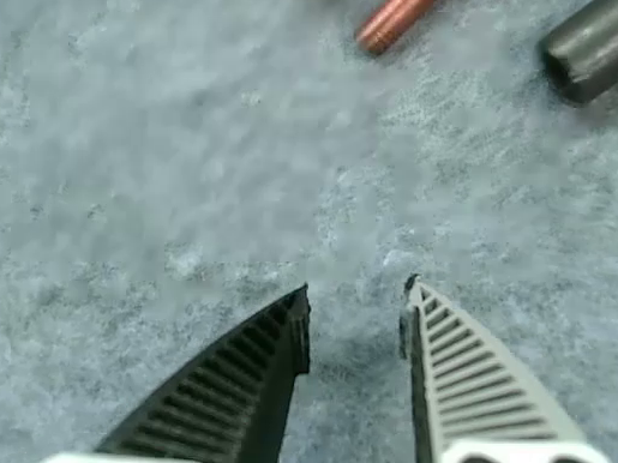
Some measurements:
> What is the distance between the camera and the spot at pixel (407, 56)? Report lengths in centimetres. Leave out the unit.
13.6
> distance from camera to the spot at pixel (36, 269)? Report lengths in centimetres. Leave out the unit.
16.7
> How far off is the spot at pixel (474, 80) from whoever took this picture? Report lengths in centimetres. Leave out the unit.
13.1
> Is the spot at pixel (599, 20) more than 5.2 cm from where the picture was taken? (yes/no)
Yes.
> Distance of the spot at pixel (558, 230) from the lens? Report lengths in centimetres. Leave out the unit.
12.4
